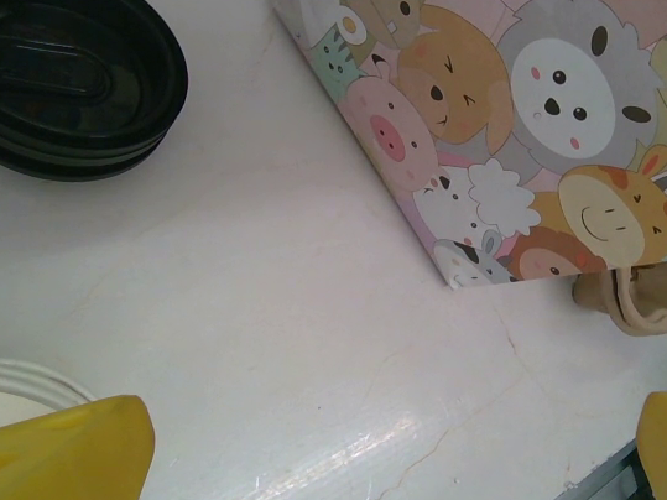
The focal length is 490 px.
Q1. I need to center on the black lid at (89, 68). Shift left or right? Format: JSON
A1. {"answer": "left"}

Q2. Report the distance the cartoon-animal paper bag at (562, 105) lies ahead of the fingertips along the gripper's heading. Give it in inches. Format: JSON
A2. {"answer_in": 5.0}

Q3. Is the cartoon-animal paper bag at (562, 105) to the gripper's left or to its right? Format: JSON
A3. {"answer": "right"}

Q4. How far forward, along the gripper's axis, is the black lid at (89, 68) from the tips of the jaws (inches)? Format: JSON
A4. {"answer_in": 6.0}

